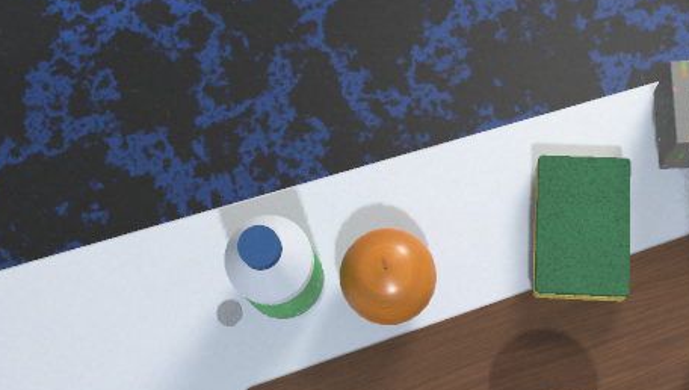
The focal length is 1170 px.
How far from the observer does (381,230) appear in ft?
2.967

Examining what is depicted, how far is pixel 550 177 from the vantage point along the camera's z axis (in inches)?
36.57

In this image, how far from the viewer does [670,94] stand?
2.957 ft

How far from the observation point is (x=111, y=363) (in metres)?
0.951

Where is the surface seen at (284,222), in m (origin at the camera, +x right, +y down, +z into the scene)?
(-0.044, 0.021, 0.856)

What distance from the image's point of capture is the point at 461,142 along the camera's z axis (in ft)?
3.189

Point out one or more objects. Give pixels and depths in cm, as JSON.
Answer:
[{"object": "sponge", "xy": [582, 229], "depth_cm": 91.7}, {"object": "bottle", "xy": [275, 268], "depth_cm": 82.9}]

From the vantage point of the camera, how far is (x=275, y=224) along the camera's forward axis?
849mm

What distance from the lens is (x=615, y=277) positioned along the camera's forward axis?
0.905 meters

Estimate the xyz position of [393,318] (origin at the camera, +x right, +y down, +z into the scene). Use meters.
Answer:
(0.038, 0.094, 0.892)

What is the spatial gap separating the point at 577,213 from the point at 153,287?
1.147 feet

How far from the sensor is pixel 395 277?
0.879m
